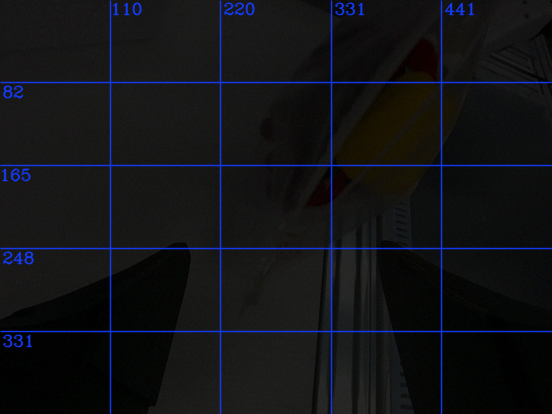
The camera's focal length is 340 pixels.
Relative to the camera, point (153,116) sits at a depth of 42 centimeters.
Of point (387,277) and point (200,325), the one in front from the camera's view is point (387,277).
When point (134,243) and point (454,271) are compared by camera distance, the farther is point (454,271).
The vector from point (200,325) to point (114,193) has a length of 17 centimeters.
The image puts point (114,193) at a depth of 36 centimeters.
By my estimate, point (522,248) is 54 centimeters from the camera.
